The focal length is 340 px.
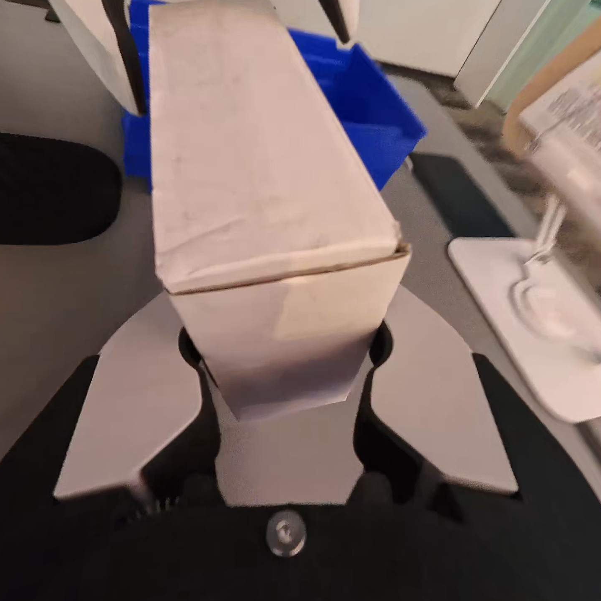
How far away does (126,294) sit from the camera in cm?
27.1

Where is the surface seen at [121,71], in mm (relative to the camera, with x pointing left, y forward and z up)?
(63, 115, 80)

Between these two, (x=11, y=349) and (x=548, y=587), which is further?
(x=11, y=349)

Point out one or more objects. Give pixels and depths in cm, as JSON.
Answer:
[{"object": "white sign stand", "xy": [550, 330], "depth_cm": 37.1}, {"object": "box", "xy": [258, 156], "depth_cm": 8.4}, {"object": "blue bin", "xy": [367, 104], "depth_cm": 43.6}]

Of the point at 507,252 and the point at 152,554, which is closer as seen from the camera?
the point at 152,554

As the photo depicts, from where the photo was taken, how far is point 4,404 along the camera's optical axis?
20.7cm

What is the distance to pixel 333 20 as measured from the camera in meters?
0.132

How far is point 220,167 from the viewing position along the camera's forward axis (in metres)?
0.081

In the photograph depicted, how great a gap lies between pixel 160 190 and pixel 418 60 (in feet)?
11.842

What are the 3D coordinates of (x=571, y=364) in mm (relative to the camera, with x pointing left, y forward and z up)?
(-277, 357, -65)

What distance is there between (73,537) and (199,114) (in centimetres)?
9.9

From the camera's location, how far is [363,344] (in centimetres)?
10.8

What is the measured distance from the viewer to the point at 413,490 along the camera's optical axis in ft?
0.221

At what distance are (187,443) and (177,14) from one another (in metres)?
0.160

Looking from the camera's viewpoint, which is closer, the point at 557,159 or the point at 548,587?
the point at 548,587

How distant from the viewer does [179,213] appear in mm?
73

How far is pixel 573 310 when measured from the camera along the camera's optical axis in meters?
0.406

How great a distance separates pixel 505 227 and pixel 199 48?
19.27 inches
